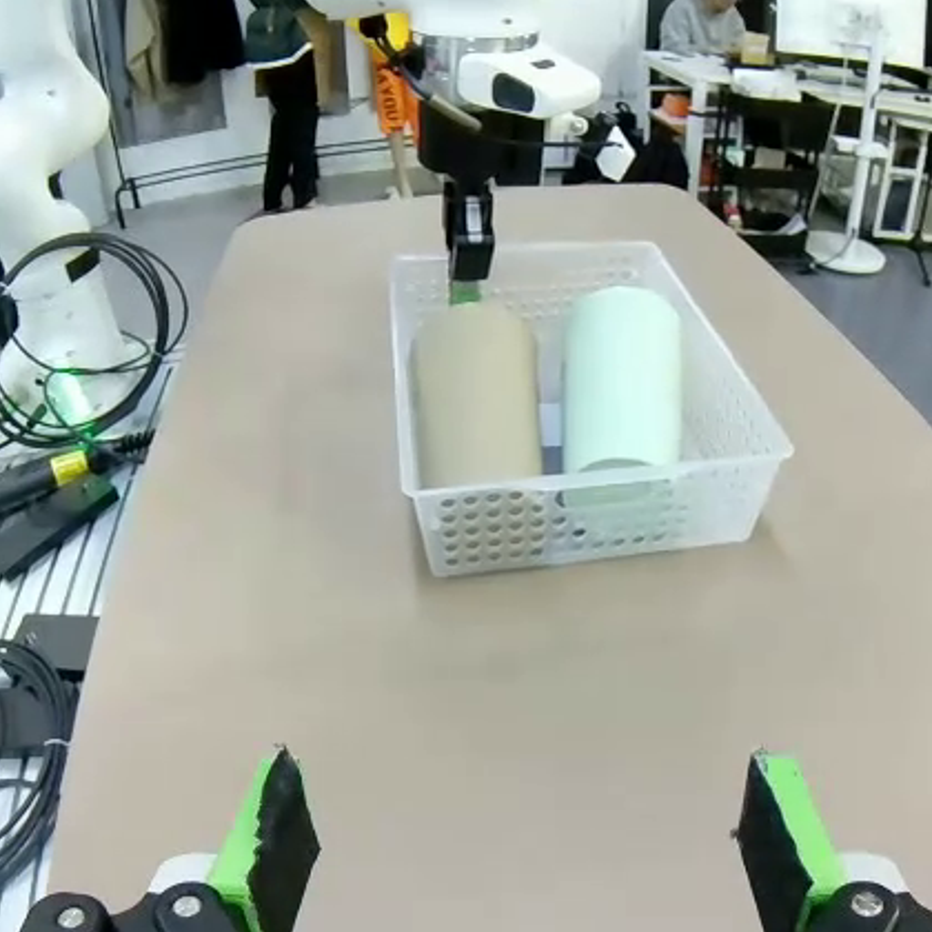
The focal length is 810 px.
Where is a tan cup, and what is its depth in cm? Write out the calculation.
Location: (478, 387)
Endpoints: (414, 397), (536, 390)
Size in the image = √((536 − 414)² + (397 − 390)²) = 122 px
Real size ≈ 7.3 cm
Distance = focal length × real size / size in the image = 810 × 7.3 / 122 = 48.5 cm
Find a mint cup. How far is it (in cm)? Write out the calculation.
Location: (624, 378)
Endpoints: (562, 380), (682, 380)
Size in the image = 682 − 562 = 120 px
Real size ≈ 7.3 cm
Distance = focal length × real size / size in the image = 810 × 7.3 / 120 = 49.3 cm
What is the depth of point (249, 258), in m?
0.842
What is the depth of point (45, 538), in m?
0.685
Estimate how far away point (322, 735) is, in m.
0.376
